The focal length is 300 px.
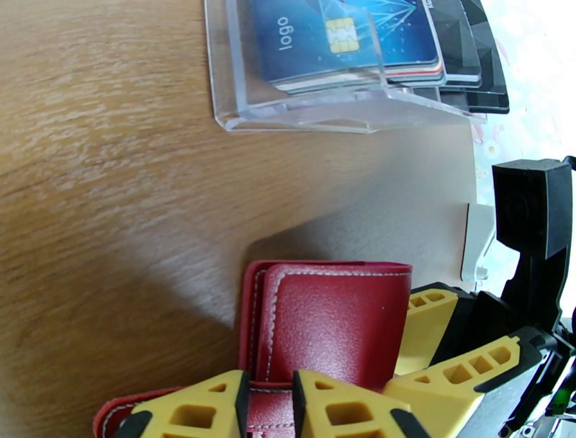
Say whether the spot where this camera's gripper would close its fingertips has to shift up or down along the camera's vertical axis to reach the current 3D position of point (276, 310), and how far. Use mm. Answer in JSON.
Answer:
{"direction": "up", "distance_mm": 22}

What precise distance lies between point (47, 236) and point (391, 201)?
0.166m

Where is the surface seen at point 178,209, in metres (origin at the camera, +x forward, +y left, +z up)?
(0.077, 0.025, 0.005)

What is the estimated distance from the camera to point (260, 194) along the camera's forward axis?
97mm

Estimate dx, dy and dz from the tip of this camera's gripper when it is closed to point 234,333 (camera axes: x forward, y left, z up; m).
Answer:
(0.003, 0.015, 0.014)

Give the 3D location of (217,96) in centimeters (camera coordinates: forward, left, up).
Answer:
(8.1, 1.7, 3.8)

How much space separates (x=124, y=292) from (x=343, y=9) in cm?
9.6

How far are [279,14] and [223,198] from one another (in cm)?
6.0

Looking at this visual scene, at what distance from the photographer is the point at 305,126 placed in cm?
10.6

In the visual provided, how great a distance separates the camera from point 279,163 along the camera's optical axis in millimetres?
102

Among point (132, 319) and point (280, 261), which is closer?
point (132, 319)

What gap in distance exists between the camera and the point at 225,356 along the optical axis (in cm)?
9.1

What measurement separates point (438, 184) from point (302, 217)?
19.9cm

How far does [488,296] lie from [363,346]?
91 mm

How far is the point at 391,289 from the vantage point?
110 millimetres

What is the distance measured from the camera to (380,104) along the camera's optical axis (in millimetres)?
73

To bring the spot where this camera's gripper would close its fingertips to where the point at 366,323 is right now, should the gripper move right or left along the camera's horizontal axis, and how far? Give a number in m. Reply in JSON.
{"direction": "right", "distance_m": 0.032}

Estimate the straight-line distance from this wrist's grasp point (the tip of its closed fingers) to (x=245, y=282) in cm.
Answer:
3.3

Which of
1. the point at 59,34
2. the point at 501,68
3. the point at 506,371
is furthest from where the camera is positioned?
the point at 501,68

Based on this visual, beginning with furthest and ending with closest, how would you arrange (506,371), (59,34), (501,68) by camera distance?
(501,68)
(506,371)
(59,34)

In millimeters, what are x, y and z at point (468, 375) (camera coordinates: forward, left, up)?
(82, -71, -54)

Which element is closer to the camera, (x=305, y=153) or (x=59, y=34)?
(x=59, y=34)

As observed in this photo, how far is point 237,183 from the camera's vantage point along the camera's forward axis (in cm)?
9.0

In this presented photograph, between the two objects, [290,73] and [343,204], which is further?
[343,204]

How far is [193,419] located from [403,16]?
4.97 inches

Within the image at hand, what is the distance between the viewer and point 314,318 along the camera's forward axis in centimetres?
9.8

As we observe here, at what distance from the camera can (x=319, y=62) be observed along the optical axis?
0.245ft
